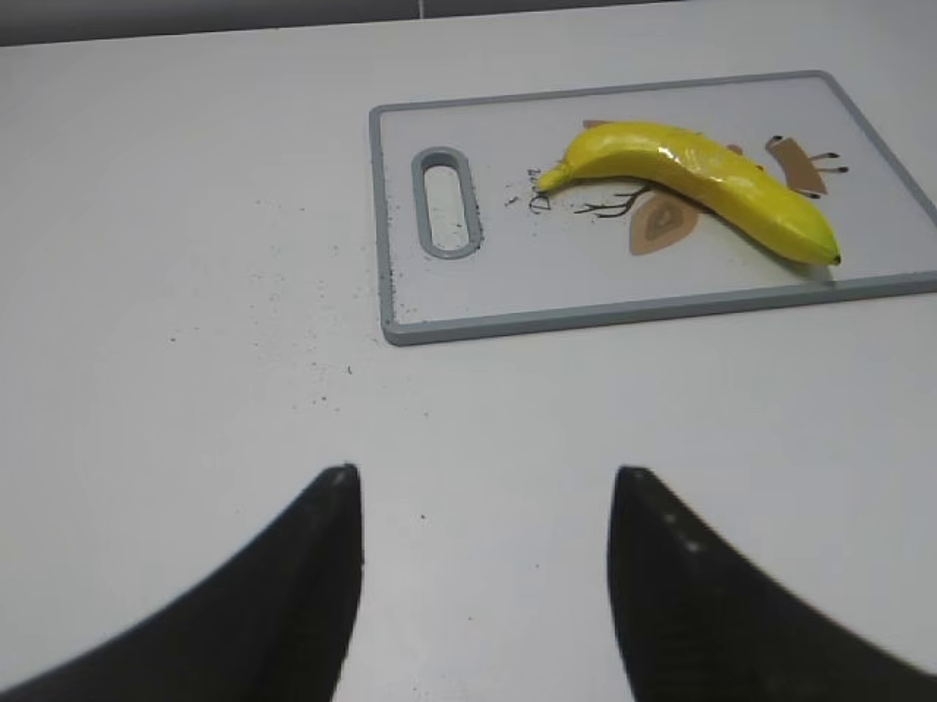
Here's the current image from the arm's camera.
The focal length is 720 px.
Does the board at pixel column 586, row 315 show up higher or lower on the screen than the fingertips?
higher
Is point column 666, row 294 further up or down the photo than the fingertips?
up
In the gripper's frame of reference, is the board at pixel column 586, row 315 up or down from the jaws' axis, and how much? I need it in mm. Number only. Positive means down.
66
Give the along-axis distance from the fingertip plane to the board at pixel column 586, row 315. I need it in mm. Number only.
295
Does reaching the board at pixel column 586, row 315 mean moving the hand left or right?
right
